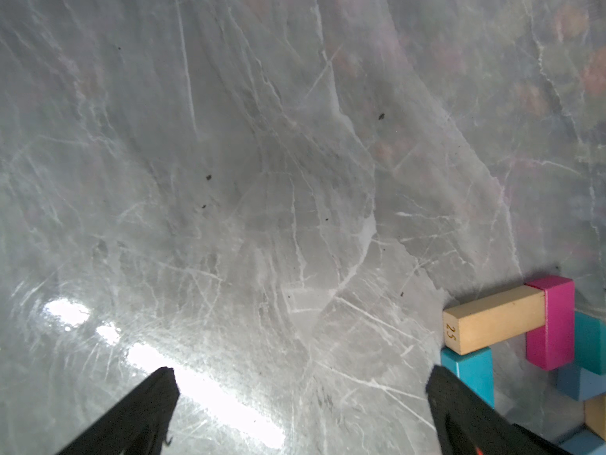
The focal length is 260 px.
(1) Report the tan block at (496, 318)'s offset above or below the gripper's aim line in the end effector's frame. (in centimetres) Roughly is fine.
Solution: Down 4 cm.
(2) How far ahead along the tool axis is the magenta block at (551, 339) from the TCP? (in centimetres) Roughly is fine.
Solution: 8 cm.
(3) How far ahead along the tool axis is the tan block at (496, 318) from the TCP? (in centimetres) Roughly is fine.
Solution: 7 cm.
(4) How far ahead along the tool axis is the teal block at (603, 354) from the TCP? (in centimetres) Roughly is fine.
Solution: 7 cm.
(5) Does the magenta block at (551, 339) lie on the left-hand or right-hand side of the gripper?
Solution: Right.
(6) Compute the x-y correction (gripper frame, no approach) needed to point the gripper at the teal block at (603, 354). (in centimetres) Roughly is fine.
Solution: Right 21 cm, down 7 cm.
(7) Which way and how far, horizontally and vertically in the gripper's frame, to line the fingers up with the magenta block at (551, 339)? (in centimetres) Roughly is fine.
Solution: Right 18 cm, down 7 cm.
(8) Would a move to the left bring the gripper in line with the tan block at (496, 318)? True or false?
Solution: False.
